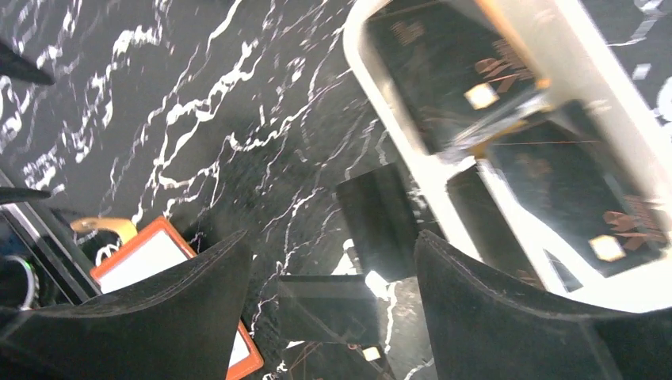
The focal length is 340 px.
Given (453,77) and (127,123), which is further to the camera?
(127,123)

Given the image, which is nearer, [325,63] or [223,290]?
[223,290]

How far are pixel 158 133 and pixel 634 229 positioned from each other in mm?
372

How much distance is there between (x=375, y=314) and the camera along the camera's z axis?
10.35 inches

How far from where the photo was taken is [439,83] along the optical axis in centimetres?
18.3

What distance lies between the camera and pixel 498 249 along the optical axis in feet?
0.660

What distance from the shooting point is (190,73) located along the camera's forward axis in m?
0.324

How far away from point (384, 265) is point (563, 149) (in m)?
0.140

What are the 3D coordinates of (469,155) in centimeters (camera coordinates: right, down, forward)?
(7.7, -2.2, 19.9)

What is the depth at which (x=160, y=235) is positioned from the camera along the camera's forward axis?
30.0 cm

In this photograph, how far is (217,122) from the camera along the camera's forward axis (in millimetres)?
313

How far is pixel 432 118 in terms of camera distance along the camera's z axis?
0.185 metres

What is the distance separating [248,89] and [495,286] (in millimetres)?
274

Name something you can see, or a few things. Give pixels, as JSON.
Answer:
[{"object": "white tray", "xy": [444, 170]}]

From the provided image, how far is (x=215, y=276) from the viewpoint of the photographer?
10.2 centimetres

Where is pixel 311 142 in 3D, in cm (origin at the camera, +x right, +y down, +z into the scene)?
(-2.1, -4.2, 28.3)

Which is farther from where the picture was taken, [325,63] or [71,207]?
[71,207]

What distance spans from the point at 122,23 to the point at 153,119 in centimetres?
11.4
